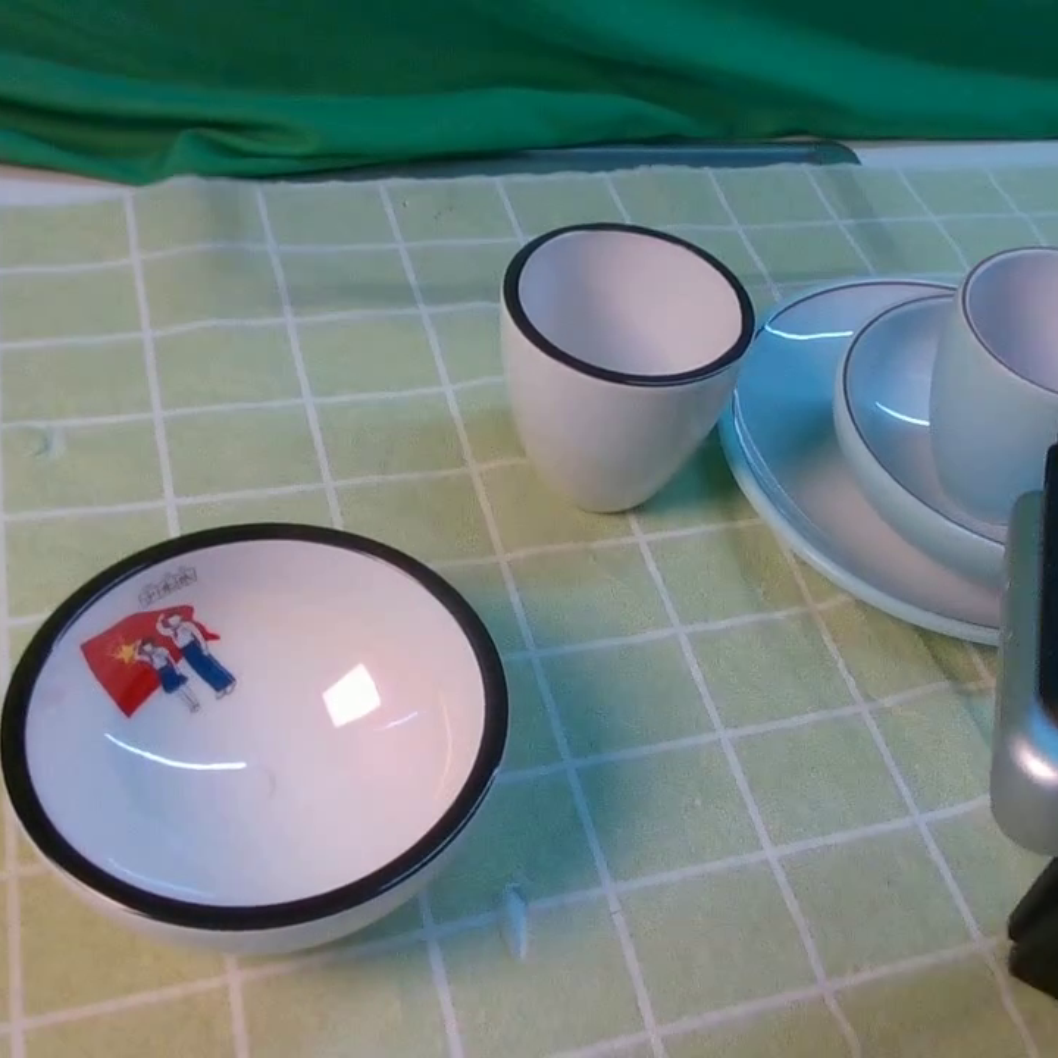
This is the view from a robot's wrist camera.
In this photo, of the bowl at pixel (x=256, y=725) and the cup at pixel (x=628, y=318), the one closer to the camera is the bowl.
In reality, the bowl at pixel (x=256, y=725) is 11.4 cm wide.
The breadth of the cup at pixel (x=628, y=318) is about 7.1 cm.
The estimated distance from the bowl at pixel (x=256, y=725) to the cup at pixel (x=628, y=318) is 17.5 cm.
